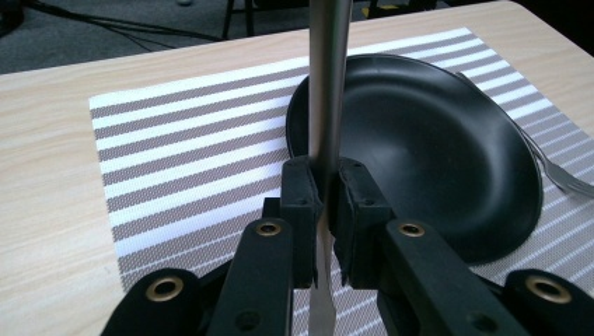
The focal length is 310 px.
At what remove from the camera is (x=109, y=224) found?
8.06 inches

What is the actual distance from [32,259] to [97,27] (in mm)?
1402

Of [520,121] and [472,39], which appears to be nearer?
[520,121]

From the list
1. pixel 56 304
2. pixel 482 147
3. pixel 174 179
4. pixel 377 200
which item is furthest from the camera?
pixel 482 147

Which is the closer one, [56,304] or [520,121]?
[56,304]

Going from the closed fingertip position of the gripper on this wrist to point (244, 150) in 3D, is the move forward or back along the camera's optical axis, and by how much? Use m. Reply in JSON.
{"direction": "forward", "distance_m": 0.138}

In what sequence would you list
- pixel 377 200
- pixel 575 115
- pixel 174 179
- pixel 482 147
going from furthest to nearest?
pixel 575 115 > pixel 482 147 > pixel 174 179 > pixel 377 200

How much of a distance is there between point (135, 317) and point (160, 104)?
9.74 inches

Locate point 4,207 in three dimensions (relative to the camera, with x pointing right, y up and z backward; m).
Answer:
(-0.195, -0.027, -0.202)

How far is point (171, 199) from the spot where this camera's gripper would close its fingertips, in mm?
147

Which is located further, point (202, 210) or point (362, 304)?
point (202, 210)

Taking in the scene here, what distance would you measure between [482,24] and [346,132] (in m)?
0.31

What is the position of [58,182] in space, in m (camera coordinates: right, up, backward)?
(-0.171, -0.010, -0.216)

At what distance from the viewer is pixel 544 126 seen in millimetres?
316

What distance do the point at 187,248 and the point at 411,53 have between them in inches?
12.49

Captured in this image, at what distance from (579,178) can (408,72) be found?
0.617 ft

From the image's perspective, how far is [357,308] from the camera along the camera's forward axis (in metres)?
0.20

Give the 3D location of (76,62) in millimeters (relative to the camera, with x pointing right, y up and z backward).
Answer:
(-825, 396, -1125)

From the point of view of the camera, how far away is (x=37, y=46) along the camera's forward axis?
1146 mm

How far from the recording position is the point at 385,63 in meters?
0.30

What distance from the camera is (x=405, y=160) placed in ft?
0.84

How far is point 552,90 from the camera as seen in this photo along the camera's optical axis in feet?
1.16

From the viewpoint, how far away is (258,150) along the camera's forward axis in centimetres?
25.3

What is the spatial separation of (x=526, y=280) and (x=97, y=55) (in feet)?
4.75

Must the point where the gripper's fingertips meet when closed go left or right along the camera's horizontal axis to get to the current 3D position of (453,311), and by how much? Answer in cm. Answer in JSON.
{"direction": "right", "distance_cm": 1.6}

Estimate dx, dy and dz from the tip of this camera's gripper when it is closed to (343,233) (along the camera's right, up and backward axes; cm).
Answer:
(0.4, -1.1, 2.5)

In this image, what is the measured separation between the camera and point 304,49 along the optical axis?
33.4cm
